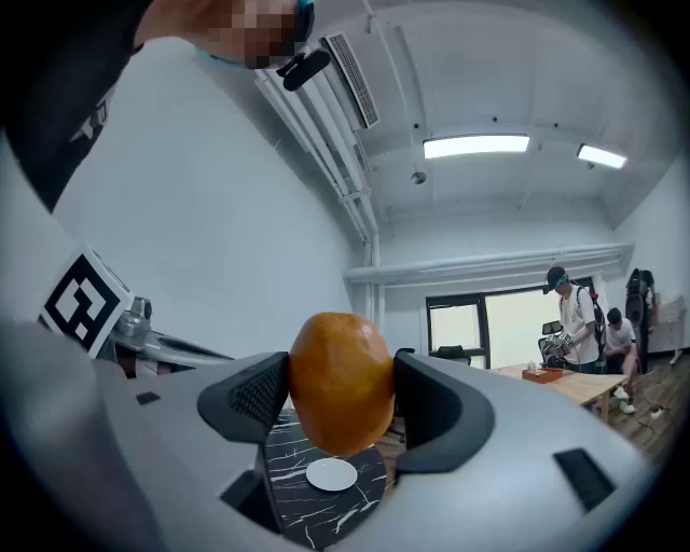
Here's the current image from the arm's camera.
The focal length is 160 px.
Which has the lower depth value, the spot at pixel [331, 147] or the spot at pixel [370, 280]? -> The spot at pixel [331, 147].
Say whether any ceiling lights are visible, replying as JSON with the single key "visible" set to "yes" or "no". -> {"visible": "yes"}
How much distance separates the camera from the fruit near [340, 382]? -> Approx. 0.07 m.
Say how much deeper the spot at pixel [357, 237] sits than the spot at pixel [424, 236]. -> Approx. 0.49 m.
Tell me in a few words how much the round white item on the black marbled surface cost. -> Can't tell from the photo.
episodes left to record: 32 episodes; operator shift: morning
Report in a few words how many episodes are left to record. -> 32 episodes
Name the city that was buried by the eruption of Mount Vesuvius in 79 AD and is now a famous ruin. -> The city was Pompeii, near modern Naples.
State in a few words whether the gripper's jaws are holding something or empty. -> Holding something
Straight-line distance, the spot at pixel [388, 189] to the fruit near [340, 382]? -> Approx. 2.76 m.
